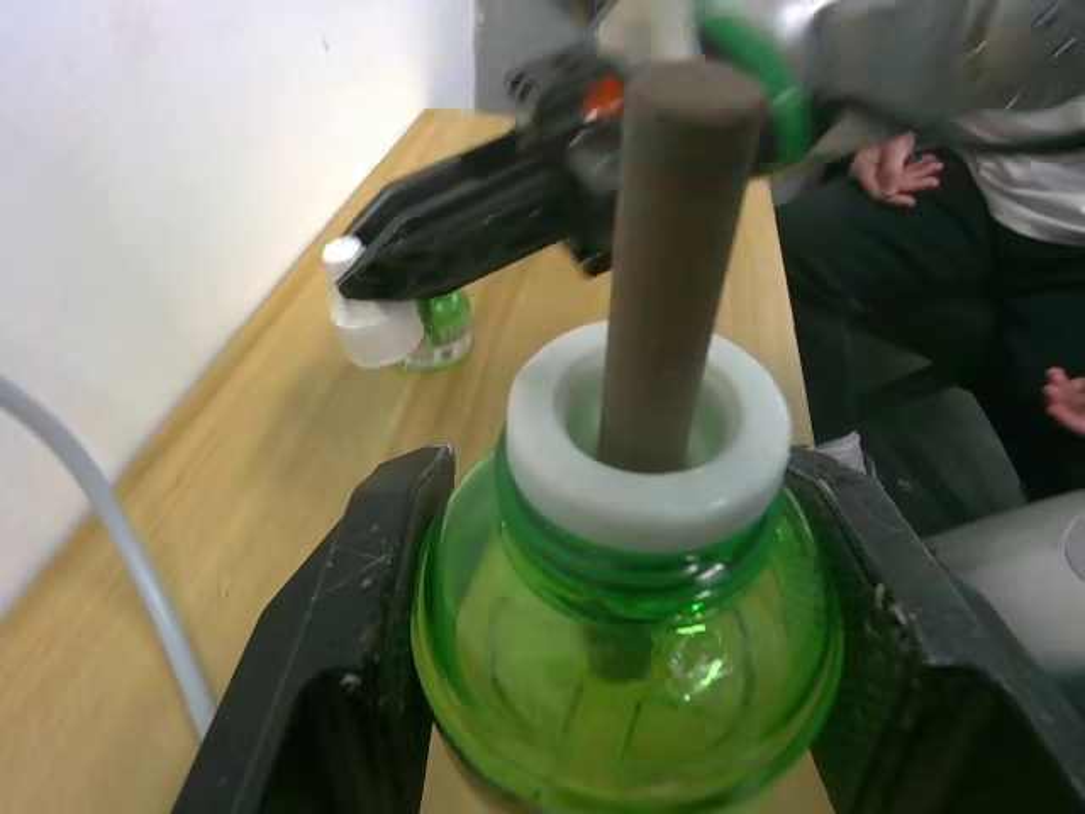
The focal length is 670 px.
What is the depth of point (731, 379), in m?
0.068
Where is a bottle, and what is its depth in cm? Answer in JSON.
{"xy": [628, 635], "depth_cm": 6.1}
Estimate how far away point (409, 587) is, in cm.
6.8
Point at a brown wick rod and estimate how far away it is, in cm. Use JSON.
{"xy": [672, 280], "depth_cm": 5.3}
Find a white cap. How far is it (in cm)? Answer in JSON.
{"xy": [382, 334], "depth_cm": 22.3}
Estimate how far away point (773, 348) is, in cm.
34.6
